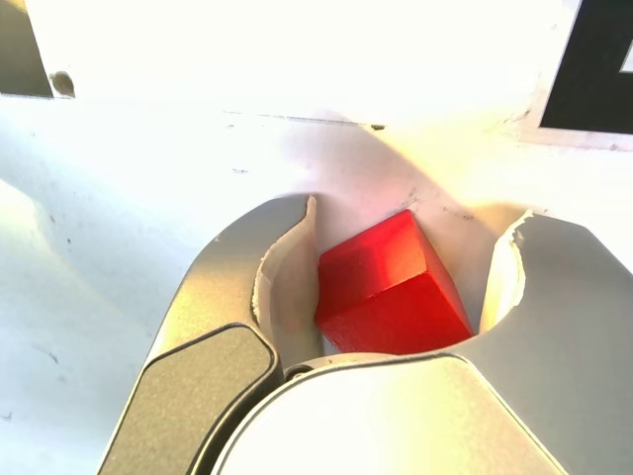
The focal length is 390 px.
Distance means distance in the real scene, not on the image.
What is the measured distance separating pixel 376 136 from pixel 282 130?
0.106 ft

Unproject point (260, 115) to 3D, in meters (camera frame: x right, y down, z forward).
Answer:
(-0.018, -0.042, 0.133)

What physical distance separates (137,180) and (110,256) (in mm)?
43

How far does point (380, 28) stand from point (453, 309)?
8.8cm

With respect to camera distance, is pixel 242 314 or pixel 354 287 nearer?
pixel 242 314

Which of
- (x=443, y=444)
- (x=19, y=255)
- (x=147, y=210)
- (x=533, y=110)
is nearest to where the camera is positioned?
(x=443, y=444)

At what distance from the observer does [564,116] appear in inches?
4.76

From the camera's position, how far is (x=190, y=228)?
0.159 metres

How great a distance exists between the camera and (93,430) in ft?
0.769

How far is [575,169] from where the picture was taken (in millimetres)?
128

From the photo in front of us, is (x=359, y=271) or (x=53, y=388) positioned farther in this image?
(x=53, y=388)

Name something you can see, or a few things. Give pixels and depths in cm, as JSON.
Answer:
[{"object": "plain red cube", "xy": [386, 286], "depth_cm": 11.7}]

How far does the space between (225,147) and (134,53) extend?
4.2 cm

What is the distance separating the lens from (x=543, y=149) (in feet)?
0.414

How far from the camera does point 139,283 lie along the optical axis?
17.7 centimetres

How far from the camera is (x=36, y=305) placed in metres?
0.192

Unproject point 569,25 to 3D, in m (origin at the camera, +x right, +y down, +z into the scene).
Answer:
(0.073, -0.061, 0.110)

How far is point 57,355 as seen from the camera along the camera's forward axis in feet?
0.680
